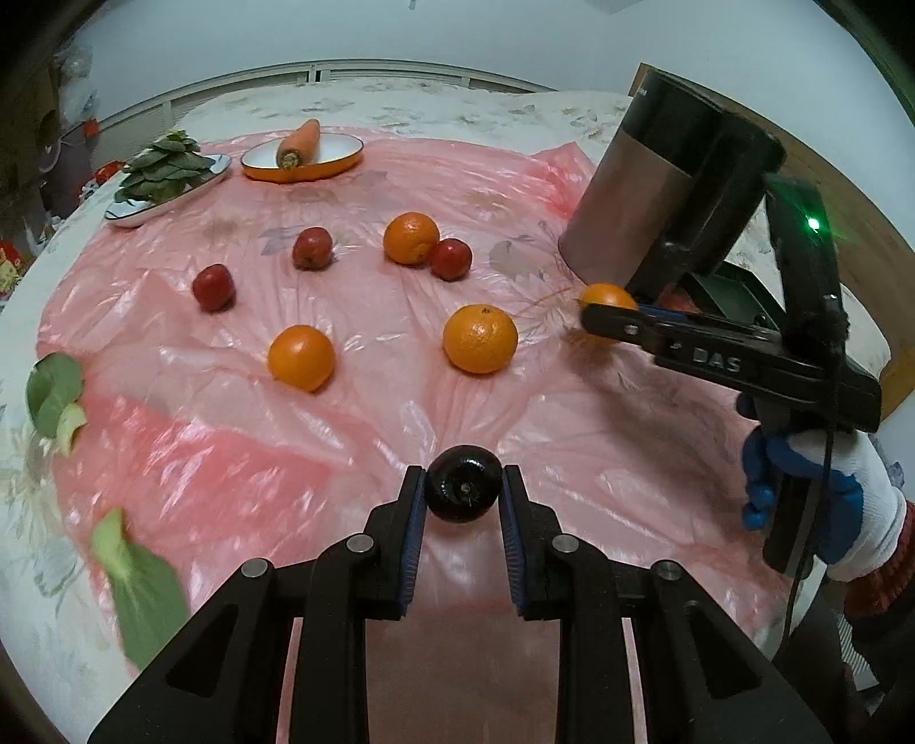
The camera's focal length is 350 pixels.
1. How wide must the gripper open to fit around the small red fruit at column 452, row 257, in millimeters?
33 millimeters
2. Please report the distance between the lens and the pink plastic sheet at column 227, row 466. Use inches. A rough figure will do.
5 inches
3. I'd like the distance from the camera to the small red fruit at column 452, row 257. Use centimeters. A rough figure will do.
26 centimeters
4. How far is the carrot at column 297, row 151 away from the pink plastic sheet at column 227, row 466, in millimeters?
363 millimeters
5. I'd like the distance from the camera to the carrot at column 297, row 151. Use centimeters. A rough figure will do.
31 centimeters
